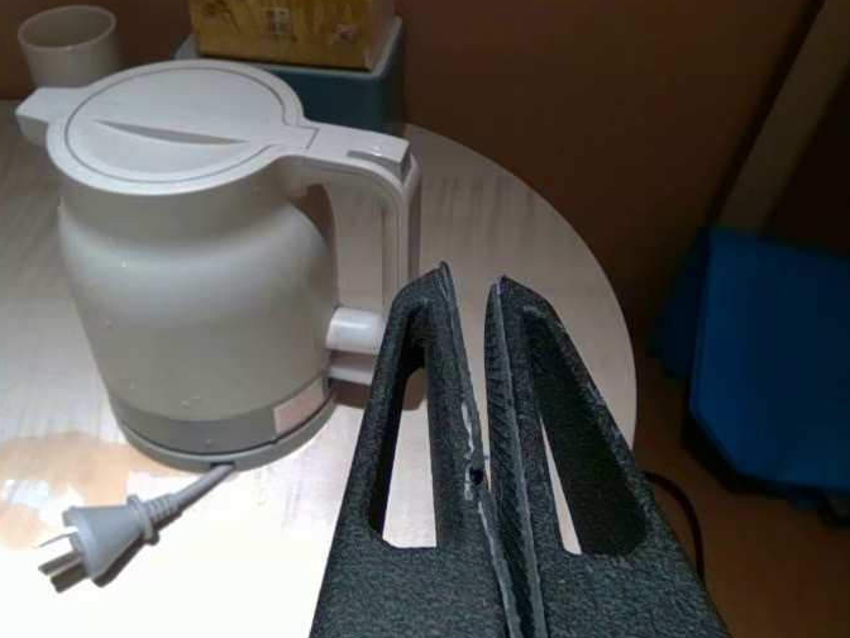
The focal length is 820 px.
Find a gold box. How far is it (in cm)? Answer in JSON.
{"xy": [291, 3], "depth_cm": 56.8}
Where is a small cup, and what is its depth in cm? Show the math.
Location: (66, 34)
Endpoints: (23, 52), (116, 41)
Size in pixels = √((116 - 23)² + (52 - 41)²) = 94 px
True size ≈ 6.7 cm
Depth = focal length · true size / size in pixels = 820 · 6.7 / 94 = 58.4 cm
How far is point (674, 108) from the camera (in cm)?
80.0
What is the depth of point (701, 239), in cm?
83.6
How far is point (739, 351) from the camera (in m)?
0.778
